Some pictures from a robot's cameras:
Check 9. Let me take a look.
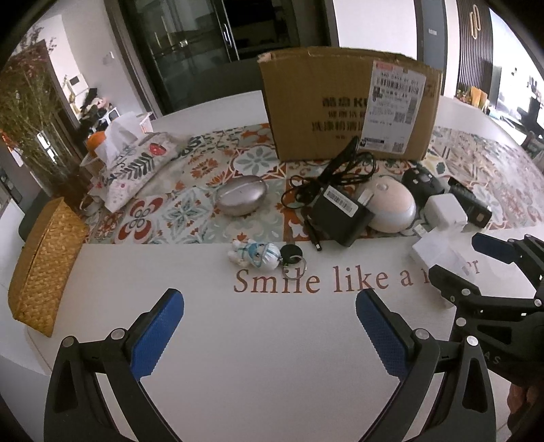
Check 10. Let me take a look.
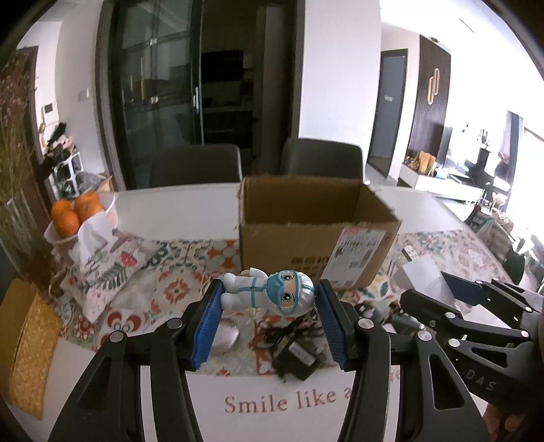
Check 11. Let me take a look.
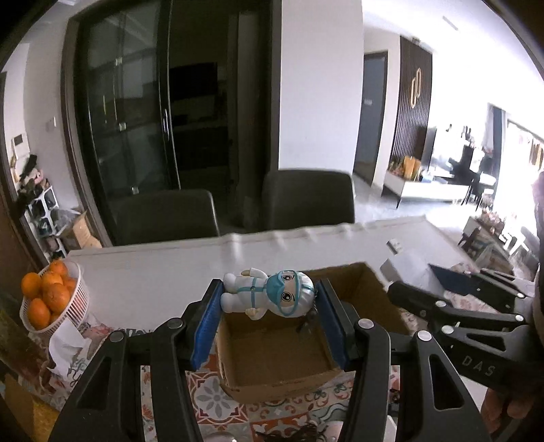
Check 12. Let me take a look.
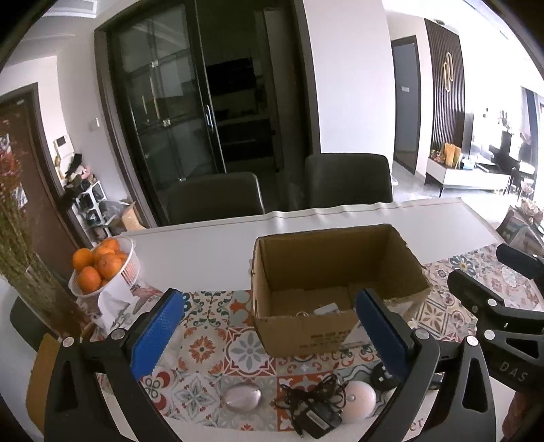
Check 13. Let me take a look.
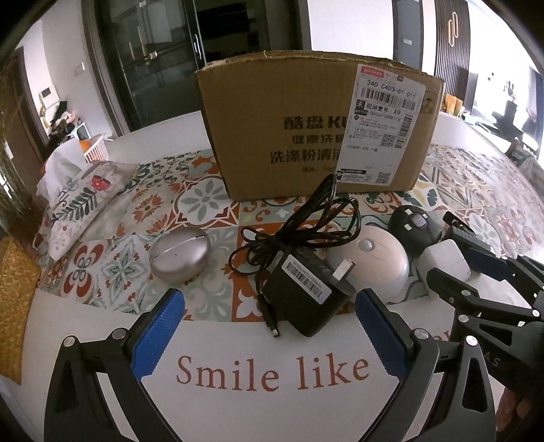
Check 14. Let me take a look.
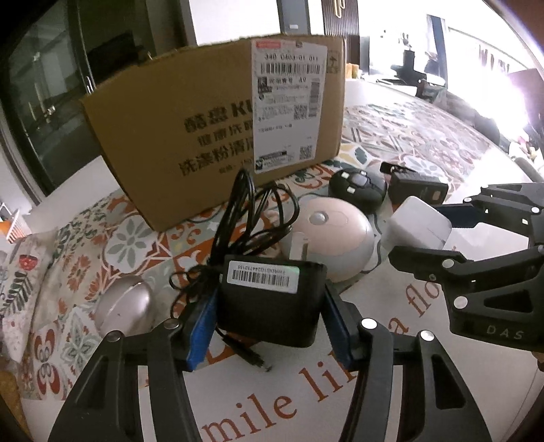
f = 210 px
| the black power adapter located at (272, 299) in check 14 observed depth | 9 cm |
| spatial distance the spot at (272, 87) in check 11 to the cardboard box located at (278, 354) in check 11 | 132 cm |
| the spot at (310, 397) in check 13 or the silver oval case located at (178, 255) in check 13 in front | the spot at (310, 397) in check 13 |
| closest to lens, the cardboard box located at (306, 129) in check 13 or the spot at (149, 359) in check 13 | the spot at (149, 359) in check 13 |
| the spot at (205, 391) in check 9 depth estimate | 14 cm |
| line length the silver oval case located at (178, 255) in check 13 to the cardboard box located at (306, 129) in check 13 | 16 cm |
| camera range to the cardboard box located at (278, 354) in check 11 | 32 cm |
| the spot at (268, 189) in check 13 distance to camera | 22 cm |
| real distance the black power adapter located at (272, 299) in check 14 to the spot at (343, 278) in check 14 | 6 cm |
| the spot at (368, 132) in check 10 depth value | 140 cm |
